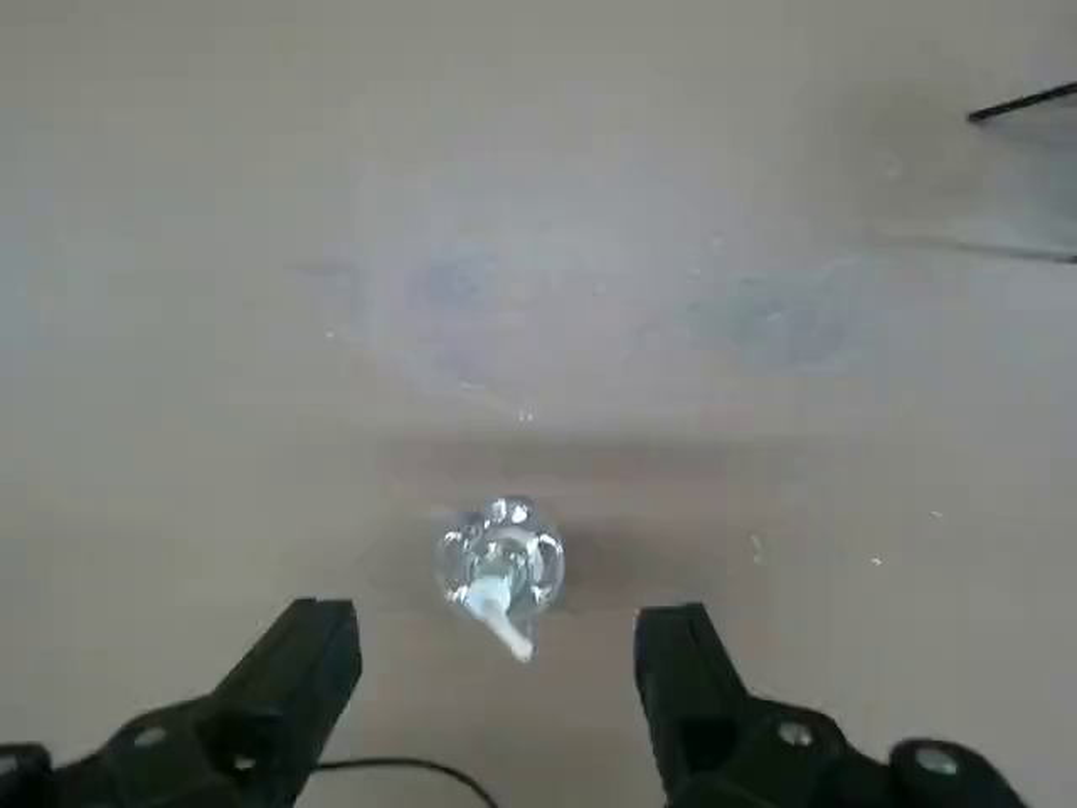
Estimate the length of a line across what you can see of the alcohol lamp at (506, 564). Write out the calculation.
Real size ≈ 8.4 cm
Edge pixels: (454, 522), (553, 603)
Size in pixels = √((553 − 454)² + (603 − 522)²) = 128 px
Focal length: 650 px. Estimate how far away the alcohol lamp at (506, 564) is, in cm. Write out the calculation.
Distance from the camera = focal length × real size ÷ size in pixels = 650 × 8.4 ÷ 128 = 42.7 cm
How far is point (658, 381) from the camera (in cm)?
42.3
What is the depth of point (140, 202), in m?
0.418
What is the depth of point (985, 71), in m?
0.406
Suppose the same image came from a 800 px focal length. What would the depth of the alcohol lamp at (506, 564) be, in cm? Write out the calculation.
Distance from the camera = focal length × real size ÷ size in pixels = 800 × 8.4 ÷ 128 = 52.5 cm
